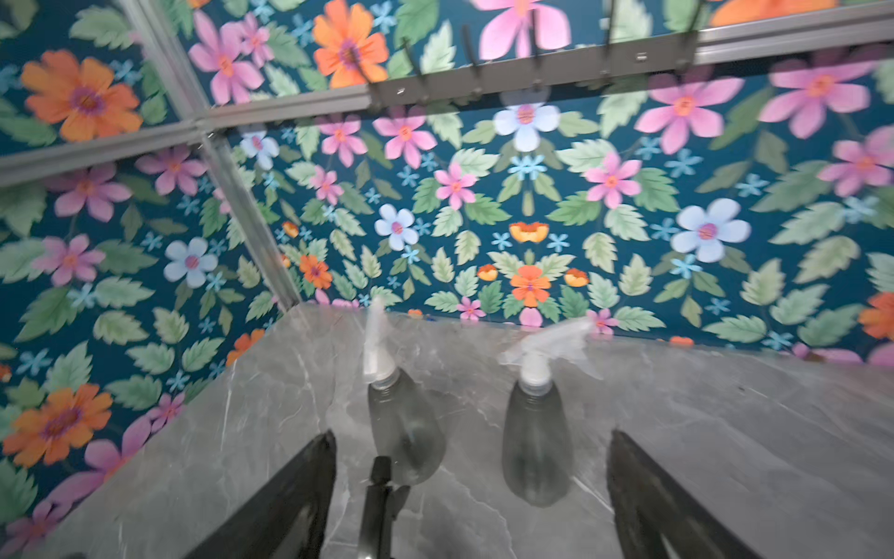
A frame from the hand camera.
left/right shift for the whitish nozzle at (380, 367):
Left: 89 millimetres.
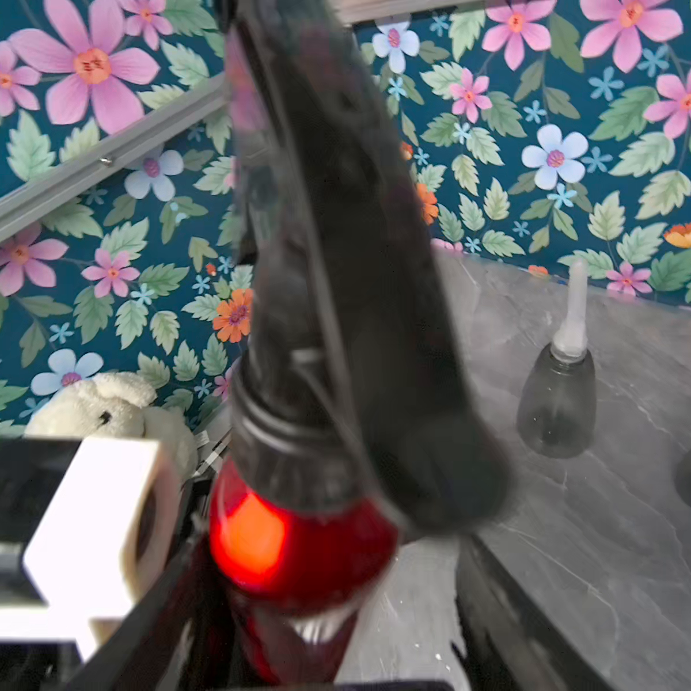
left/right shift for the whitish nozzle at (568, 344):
Right: 234 millimetres.
